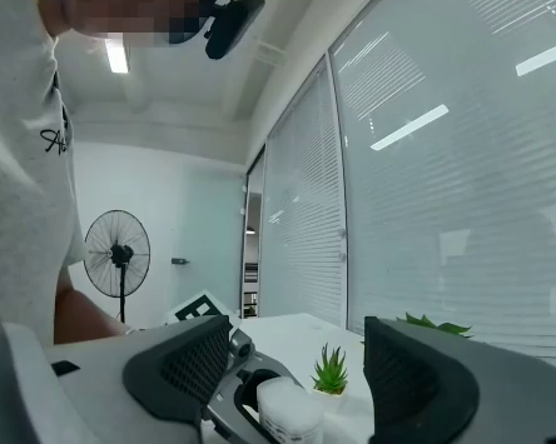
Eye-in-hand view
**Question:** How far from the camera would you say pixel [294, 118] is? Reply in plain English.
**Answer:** About 1362 mm.

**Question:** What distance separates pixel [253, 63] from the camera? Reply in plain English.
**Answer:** Estimated at 1980 mm.

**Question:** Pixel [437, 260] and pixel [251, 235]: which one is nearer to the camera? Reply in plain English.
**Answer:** Pixel [437, 260] is nearer the lens.

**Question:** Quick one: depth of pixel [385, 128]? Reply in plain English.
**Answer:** The depth is 582 mm.

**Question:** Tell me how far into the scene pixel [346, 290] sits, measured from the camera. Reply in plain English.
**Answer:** The camera is 664 mm from pixel [346, 290].

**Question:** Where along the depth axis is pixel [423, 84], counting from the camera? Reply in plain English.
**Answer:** Looks like 425 mm.

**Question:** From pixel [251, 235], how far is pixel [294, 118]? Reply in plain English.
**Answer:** Just about 1737 mm.

